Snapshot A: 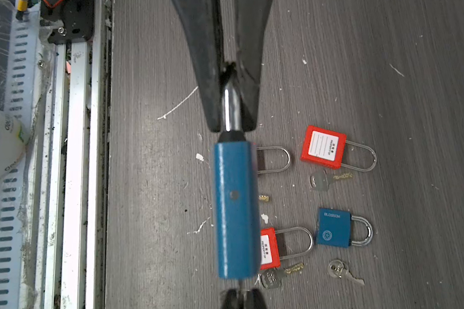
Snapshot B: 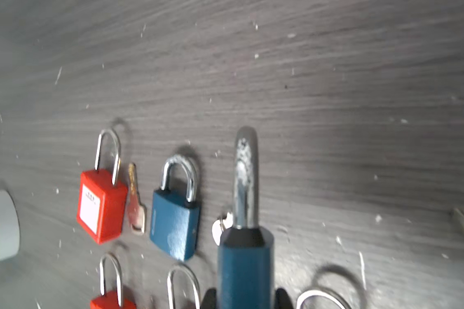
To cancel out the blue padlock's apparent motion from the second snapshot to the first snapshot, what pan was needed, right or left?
right
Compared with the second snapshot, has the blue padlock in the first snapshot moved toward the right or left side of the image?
right
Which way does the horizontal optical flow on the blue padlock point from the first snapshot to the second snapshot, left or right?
left
